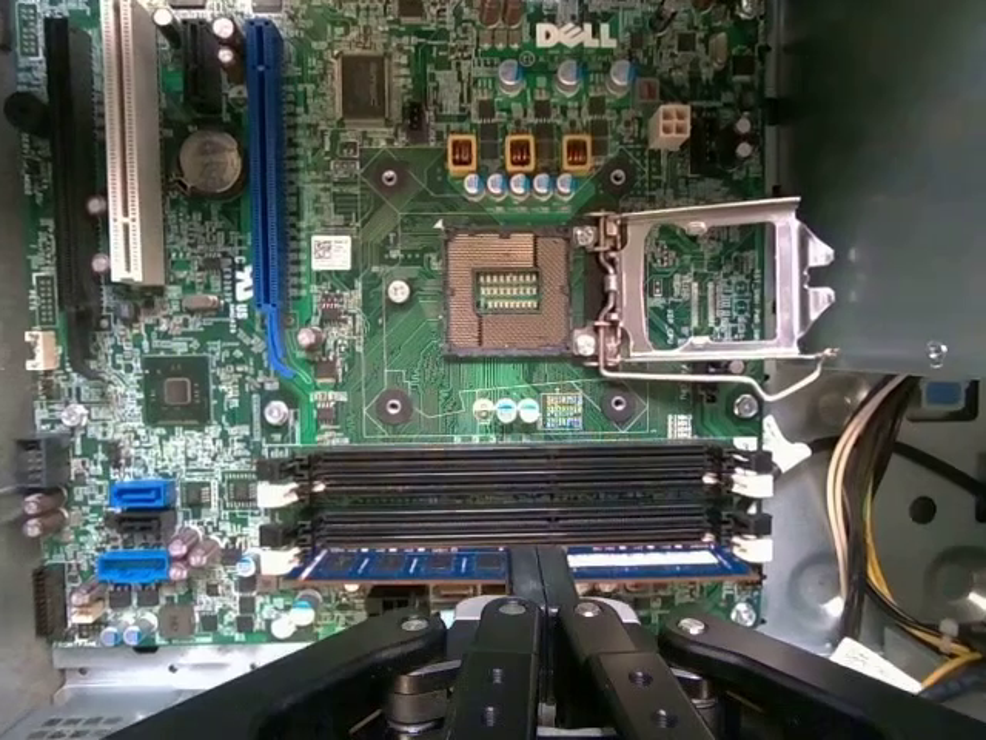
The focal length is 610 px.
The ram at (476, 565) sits 7 inches from the camera.
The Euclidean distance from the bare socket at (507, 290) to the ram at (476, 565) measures 3 inches.
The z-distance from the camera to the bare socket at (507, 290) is 8 inches.
